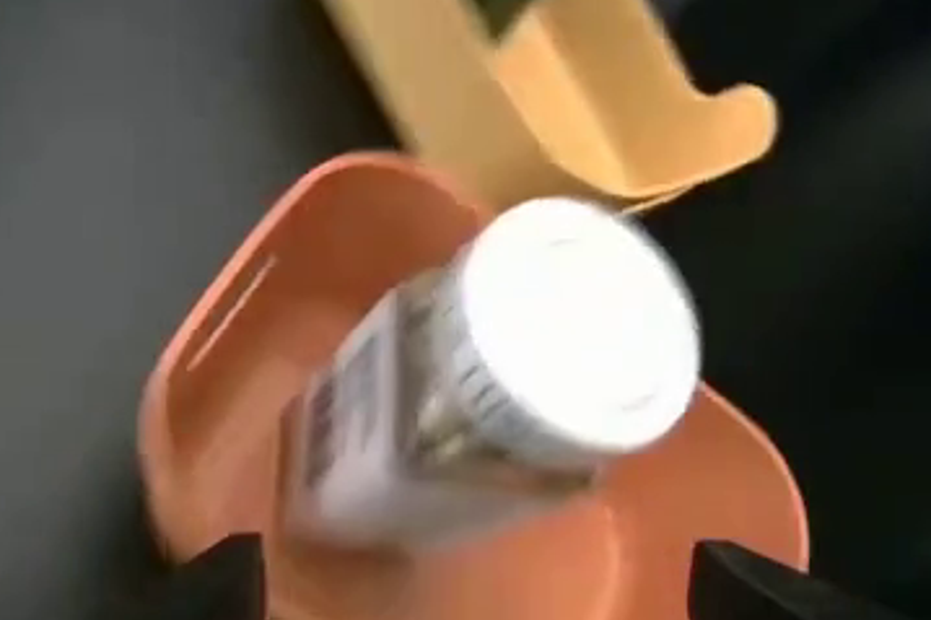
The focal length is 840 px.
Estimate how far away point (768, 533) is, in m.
0.211
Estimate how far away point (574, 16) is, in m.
0.317
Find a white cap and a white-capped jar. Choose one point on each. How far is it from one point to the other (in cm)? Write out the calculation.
White cap: pixel (566, 317), depth ≈ 12.9 cm
White-capped jar: pixel (509, 374), depth ≈ 12.2 cm
Gap across the image ≈ 1.4 cm
Depth gap = 12.9 − 12.2 = 0.7 cm
Straight-line distance = √(gap across the image² + depth gap²) = √(1.4² + 0.7²) = 1.6 cm
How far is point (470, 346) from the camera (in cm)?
12.3
